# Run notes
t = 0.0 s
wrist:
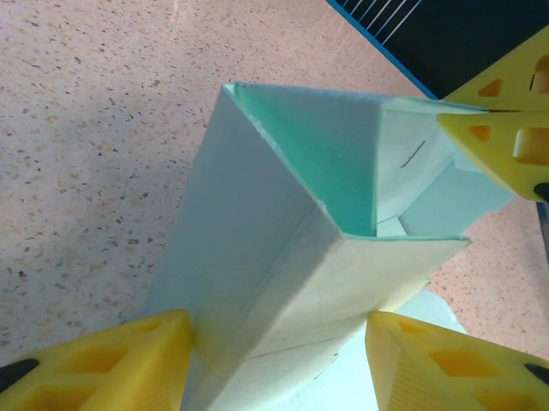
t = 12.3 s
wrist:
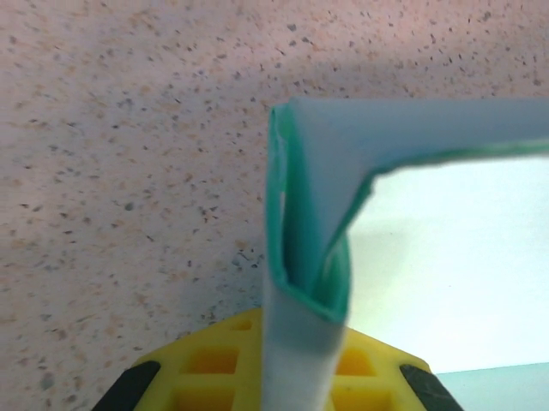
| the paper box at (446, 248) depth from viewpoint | 3.7 inches |
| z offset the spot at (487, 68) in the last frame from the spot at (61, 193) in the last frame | 1.8 inches |
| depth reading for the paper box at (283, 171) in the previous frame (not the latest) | 2.5 inches |
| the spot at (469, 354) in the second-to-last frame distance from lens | 2.7 inches |
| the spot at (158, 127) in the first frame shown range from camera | 8.1 inches |
